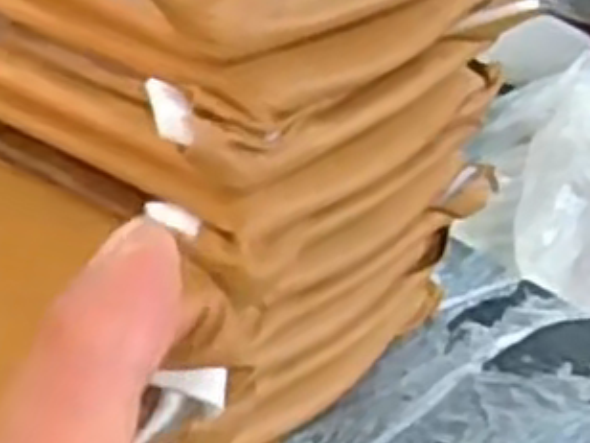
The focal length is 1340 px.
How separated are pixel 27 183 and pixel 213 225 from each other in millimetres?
185

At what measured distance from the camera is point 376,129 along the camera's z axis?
134.7 cm

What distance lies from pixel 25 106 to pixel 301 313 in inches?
13.59

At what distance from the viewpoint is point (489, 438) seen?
5.126 ft

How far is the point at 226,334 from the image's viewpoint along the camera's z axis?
1246 mm

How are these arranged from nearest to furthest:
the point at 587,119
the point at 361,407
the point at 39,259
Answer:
the point at 39,259 → the point at 361,407 → the point at 587,119

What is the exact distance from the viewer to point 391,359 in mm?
1660

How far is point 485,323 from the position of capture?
5.759ft

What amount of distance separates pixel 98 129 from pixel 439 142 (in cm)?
38.8

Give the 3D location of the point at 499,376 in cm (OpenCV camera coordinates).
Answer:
(25.5, 19.4, 166.8)

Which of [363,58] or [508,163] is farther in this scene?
[508,163]

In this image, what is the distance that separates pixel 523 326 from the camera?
5.791ft

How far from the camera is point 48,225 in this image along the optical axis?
1224mm

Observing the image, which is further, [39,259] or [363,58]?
[363,58]

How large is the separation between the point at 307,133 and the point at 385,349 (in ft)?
1.638

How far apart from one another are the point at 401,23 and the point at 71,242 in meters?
0.393

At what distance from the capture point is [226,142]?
1.179 m

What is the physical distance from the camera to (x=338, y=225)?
1.369m

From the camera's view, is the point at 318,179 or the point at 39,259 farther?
the point at 318,179

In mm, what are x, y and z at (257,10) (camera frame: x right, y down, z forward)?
(-33, -186, 1187)

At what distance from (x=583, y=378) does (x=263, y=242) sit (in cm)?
58.8

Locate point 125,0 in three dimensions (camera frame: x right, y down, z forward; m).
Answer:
(-0.150, -0.196, 1.205)

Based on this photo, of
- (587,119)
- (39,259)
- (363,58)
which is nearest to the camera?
(39,259)
